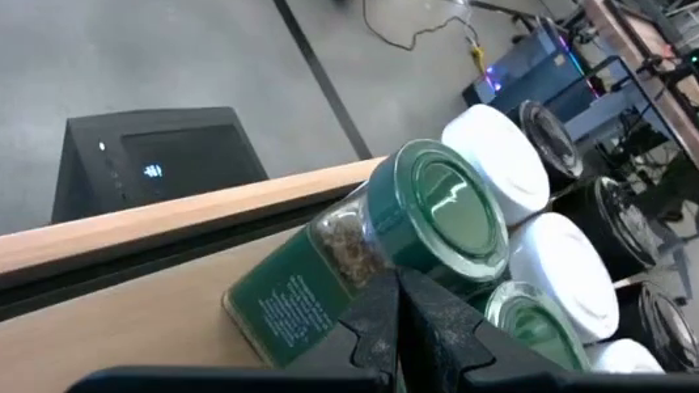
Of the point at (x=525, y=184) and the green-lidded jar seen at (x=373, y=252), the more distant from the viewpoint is the point at (x=525, y=184).
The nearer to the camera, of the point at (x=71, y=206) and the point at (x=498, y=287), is the point at (x=498, y=287).
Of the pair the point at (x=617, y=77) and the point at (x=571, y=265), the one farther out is the point at (x=617, y=77).
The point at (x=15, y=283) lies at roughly 15.2 cm from the camera.
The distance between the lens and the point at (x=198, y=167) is 58.8 cm.
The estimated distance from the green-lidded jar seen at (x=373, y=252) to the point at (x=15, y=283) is 13.5 cm.
